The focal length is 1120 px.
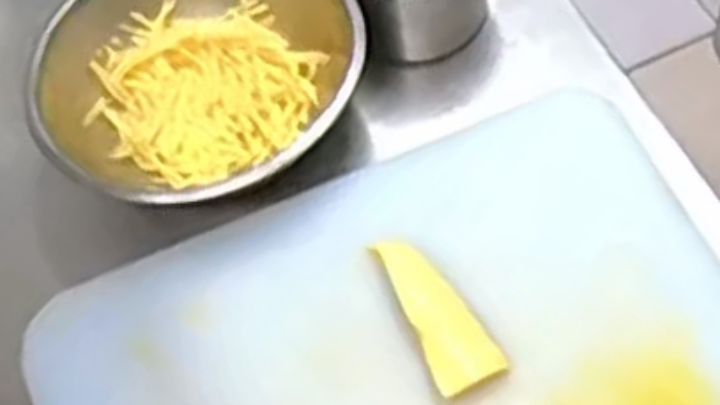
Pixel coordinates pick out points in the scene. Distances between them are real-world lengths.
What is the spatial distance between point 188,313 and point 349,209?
0.114m

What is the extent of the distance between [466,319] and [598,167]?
0.125 metres

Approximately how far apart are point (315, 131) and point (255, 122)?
0.132 ft

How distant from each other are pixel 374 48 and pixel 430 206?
0.494 ft

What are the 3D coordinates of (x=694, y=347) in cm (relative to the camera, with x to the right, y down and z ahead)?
(18.8, 8.2, 62.3)

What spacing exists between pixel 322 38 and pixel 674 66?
3.343 feet

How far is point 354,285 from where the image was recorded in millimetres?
660

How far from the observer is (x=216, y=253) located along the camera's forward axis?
27.22 inches

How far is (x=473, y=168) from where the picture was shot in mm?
683

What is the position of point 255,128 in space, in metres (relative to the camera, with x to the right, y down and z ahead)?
(-0.068, -0.049, 0.739)

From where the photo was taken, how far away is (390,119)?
2.524 ft

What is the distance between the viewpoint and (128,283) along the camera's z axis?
68.8cm

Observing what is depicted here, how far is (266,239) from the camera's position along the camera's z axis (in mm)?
689

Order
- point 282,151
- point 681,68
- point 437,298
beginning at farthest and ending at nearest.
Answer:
point 681,68, point 282,151, point 437,298

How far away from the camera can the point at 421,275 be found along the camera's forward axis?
65.2 cm

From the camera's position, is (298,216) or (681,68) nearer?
(298,216)

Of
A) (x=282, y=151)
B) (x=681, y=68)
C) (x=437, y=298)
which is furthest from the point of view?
(x=681, y=68)

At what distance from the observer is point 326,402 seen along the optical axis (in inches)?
25.09

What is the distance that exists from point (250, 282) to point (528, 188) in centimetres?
17.6

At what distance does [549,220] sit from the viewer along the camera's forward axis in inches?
26.05

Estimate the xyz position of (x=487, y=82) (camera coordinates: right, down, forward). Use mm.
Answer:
(90, -85, 788)

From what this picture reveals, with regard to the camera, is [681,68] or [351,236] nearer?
[351,236]
